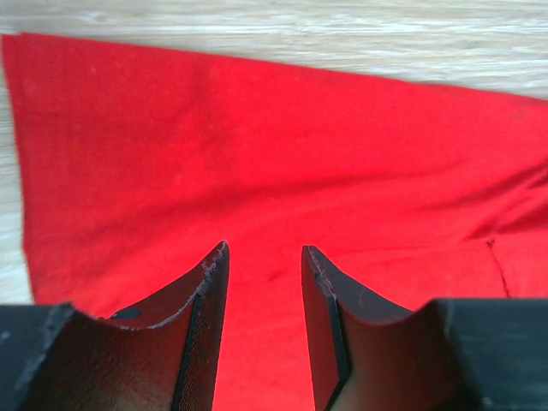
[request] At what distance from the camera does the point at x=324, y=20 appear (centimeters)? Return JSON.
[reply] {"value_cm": 22.1}
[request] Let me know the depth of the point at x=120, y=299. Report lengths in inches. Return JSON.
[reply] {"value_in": 8.9}
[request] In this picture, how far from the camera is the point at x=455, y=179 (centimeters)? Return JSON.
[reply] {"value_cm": 29.7}
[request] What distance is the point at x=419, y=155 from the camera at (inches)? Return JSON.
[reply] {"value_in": 10.9}
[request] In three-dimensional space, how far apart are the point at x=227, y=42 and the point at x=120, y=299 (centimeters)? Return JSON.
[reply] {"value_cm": 18.0}
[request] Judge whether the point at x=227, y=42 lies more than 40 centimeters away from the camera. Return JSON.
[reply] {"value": false}
